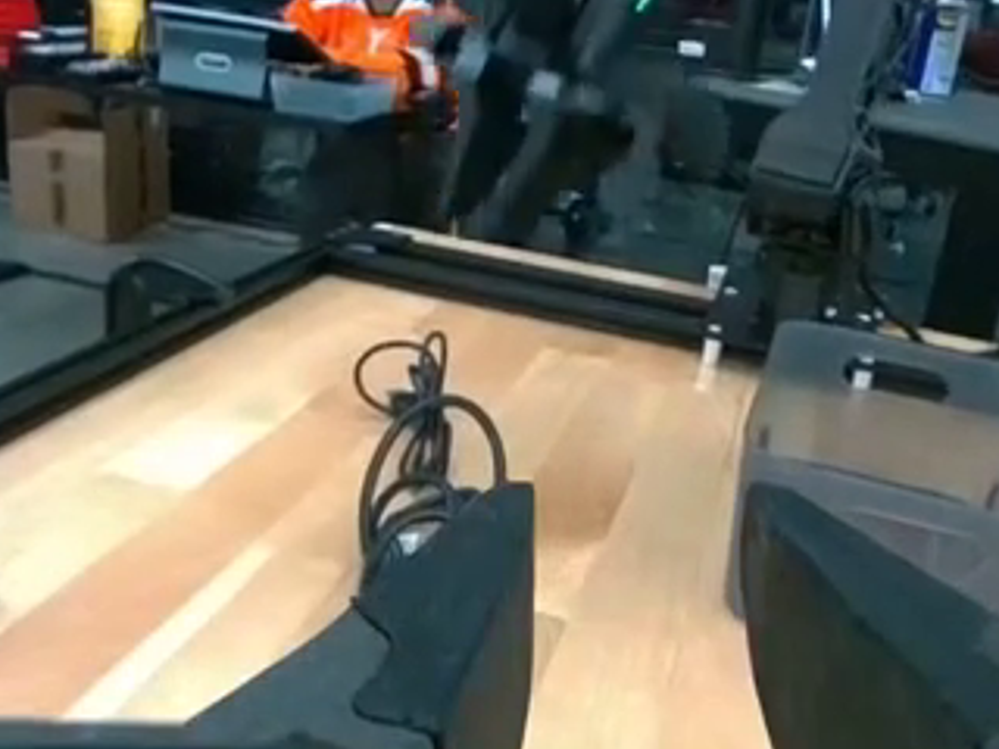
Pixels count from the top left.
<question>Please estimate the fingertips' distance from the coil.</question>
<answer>414 millimeters</answer>
